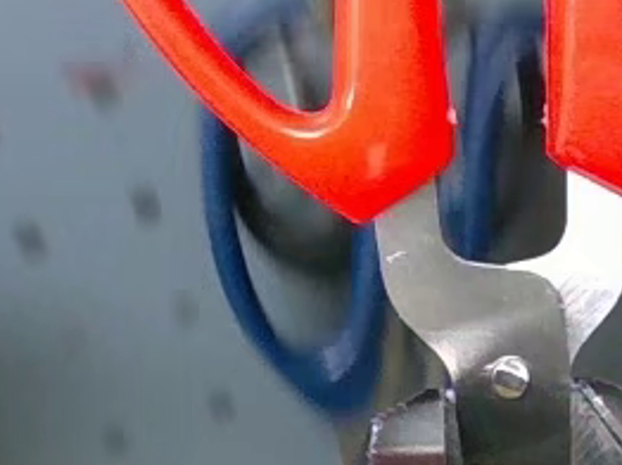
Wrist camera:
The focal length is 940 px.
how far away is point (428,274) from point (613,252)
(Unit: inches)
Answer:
0.8 inches
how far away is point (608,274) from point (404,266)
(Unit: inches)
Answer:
0.9 inches
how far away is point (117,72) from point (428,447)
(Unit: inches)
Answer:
5.7 inches
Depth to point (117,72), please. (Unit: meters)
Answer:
0.204 meters
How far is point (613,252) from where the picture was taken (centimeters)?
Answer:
9.7 centimeters
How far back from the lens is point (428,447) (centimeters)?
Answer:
7.9 centimeters
